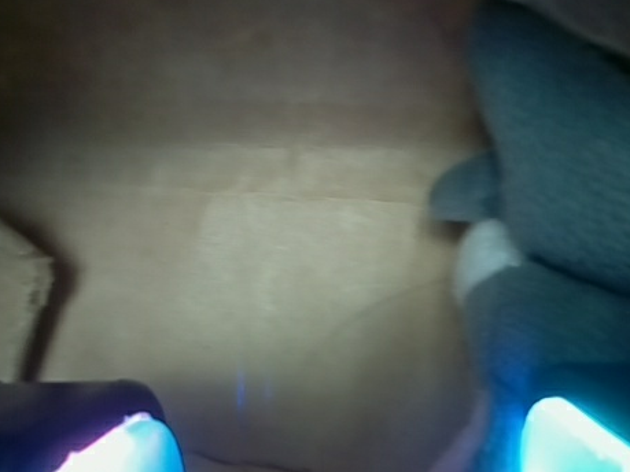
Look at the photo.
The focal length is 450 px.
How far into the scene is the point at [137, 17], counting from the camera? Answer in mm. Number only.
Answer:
86
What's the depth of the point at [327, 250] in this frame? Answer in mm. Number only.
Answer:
102
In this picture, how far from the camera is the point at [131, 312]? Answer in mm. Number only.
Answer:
103
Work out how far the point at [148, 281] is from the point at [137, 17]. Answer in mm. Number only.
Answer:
55
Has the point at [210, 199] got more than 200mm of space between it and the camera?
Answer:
No
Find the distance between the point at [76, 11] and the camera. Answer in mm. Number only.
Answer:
86
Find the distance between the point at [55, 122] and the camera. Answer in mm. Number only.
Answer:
105
